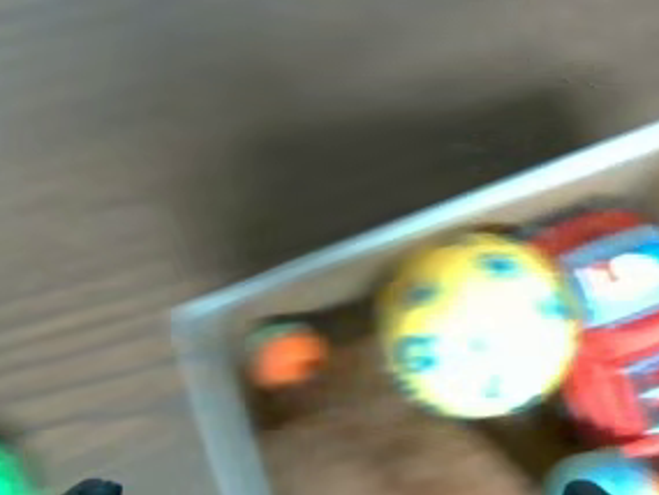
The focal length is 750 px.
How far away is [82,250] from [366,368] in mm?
155

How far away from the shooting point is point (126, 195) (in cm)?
34.8

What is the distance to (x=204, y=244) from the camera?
0.341m

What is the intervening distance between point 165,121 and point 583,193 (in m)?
0.192

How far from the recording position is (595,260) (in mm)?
255

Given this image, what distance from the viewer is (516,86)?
1.160 feet

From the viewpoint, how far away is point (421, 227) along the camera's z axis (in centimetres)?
24.3

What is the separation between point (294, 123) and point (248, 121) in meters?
0.022

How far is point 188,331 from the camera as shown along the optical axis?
22.9 centimetres

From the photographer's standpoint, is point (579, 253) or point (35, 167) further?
point (35, 167)

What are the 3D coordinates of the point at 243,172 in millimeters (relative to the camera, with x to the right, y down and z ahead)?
(-40, -35, 348)

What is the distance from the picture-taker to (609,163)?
24.7cm

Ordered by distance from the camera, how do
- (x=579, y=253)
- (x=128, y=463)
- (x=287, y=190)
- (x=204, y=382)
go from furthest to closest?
(x=287, y=190) > (x=128, y=463) > (x=579, y=253) > (x=204, y=382)

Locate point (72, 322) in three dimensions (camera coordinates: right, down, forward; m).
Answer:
(-0.115, 0.034, 0.335)

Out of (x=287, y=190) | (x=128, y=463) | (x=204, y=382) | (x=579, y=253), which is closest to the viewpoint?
(x=204, y=382)

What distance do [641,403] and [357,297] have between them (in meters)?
0.108

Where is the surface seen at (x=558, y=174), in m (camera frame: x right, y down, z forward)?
(0.074, -0.024, 0.244)

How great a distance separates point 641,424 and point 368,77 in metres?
0.195

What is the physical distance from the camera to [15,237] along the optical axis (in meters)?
0.345

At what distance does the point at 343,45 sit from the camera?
361 mm

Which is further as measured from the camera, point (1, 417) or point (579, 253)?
point (1, 417)

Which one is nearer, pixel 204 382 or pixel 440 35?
pixel 204 382

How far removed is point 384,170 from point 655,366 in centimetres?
14.6
